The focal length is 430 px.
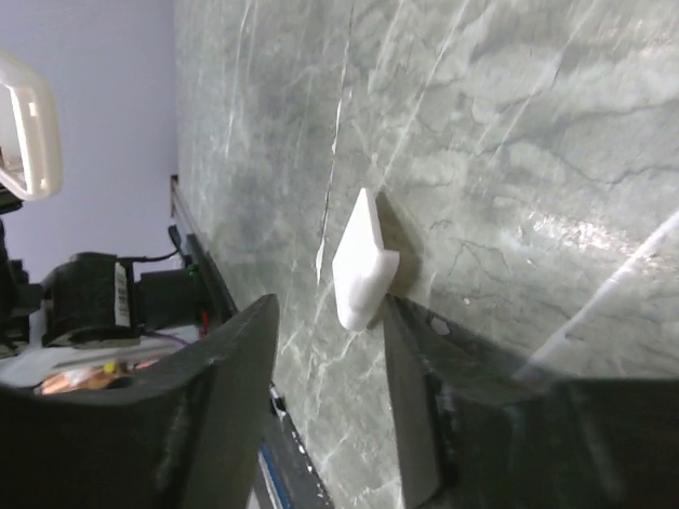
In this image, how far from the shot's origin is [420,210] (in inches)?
5.28

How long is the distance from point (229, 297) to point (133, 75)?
401mm

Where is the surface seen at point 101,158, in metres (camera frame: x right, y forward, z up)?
(-0.349, 0.621, 0.141)

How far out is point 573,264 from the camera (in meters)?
0.089

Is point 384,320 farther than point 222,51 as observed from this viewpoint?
No

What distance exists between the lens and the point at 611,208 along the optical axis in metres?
0.081

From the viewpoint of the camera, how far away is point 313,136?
202 millimetres

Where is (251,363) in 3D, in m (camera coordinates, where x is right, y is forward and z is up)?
(-0.023, 0.113, -0.029)

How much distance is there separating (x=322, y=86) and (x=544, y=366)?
0.146 metres

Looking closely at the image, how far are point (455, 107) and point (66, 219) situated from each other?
68.3 centimetres

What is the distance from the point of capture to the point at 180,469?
6.7 cm

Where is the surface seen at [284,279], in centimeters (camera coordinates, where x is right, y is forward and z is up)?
(-3.2, 25.4, -1.5)

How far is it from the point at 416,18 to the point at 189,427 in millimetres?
126

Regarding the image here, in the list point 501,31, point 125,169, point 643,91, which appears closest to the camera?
point 643,91

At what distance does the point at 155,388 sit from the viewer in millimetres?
70

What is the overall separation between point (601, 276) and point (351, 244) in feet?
0.281

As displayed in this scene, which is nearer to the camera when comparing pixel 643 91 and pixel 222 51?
pixel 643 91

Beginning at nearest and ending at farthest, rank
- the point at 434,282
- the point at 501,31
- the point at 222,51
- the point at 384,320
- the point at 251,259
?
1. the point at 501,31
2. the point at 434,282
3. the point at 384,320
4. the point at 251,259
5. the point at 222,51

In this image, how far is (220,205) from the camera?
0.395 metres

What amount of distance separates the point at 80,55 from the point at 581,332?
0.675 m

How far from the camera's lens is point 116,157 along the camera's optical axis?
0.629m

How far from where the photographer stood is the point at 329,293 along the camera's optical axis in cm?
19.9

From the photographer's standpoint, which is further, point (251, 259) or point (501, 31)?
point (251, 259)
